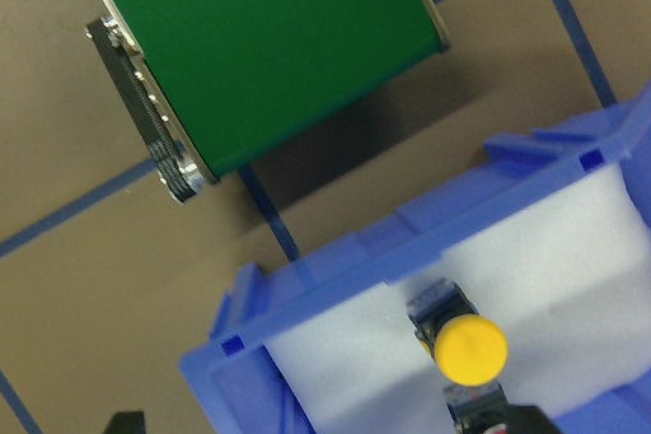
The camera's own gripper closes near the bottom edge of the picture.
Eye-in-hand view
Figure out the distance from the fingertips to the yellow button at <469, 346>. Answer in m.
0.175 m.
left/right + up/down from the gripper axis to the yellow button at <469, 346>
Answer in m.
0.088 m right and 0.032 m down.
